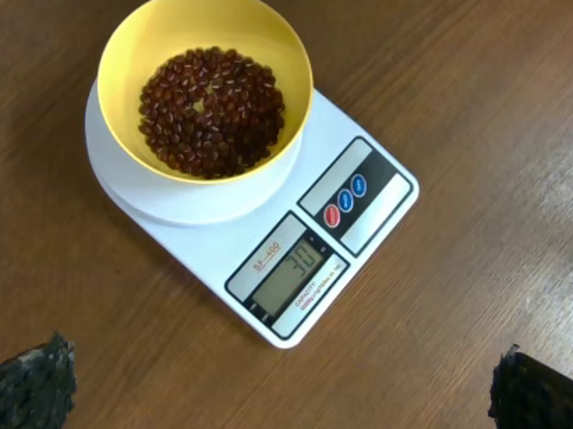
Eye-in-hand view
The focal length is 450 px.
what's the in-plane offset to the pale-yellow bowl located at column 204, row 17 from the tool tip's line
No need to be exact.
=> Left: 5 cm, then up: 6 cm.
How far should the hand move laterally to line up with the display? No need to be exact.
=> Right: 1 cm.
Check whether the end effector's approach axis comes within 3.7 cm of the white scale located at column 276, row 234.
=> No.
